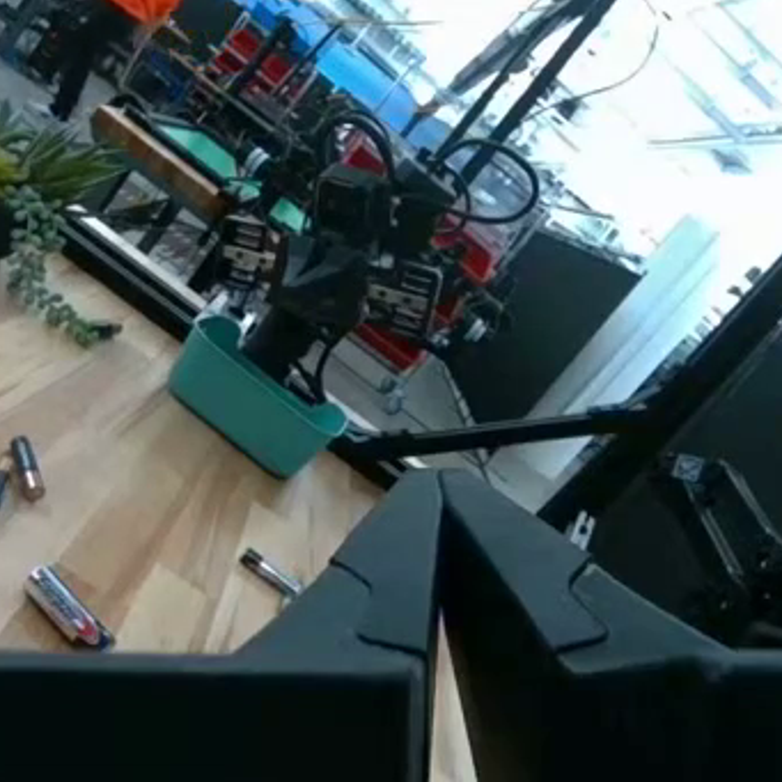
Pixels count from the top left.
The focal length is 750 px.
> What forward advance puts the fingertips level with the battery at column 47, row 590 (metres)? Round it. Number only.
0.19
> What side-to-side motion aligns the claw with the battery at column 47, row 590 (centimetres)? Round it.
left by 16
